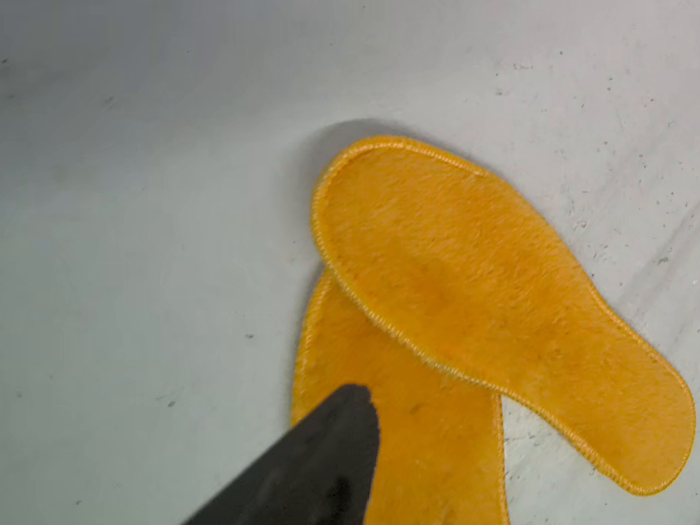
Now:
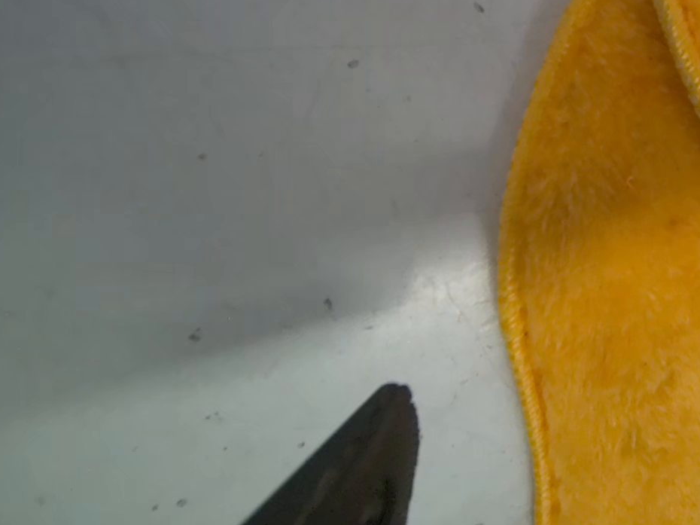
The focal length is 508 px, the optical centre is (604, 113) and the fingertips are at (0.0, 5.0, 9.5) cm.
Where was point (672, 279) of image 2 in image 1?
[427, 444]
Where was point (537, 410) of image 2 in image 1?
out of view
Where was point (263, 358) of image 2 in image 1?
out of view
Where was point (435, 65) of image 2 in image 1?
[227, 381]
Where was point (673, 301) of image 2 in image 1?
[434, 458]
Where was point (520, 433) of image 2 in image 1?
out of view
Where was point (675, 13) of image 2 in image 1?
[363, 299]
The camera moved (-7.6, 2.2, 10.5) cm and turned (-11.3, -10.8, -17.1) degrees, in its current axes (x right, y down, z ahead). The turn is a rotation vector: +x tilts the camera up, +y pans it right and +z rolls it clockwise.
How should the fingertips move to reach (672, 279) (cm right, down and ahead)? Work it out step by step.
Same point in image 1: (427, 444)
Lens distortion: small
Corrected for the turn = (427, 444) rotated by (11.3, 10.8, 17.1) degrees = (476, 261)
Shift in x = 476 - 672 = -196 px
Pixels from centre = 476 - 604 = -128 px
Depth = (focal length · move right - pixels from centre · move ahead) / shift = (508 · (-7.6) - (-128) · 10.5) / (-196) = (-3860.8 - (-1344)) / (-196) = -2516.8 / (-196) = 12.8 cm
Right of the camera ≈ 1.7 cm
Down from the camera ≈ 3.9 cm
Offset = (right, down, depth) - fingertips = (1.7, 3.9, 12.8) - (0.0, 5.0, 9.5) = (1.7, -1.1, 3.3) cm
Would closing now pinch that exact spot? no
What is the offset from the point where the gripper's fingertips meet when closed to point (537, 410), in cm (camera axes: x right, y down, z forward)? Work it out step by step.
Same point in image 1: out of view, so can't triangulate
Depth ≈ 13.1 cm
Right of the camera ≈ -1.8 cm
Down from the camera ≈ 7.2 cm
Offset = (right, down, depth) - fingertips = (-1.8, 7.2, 13.1) - (0.0, 5.0, 9.5) = (-1.8, 2.2, 3.6) cm
Would closing now pinch that exact spot? no
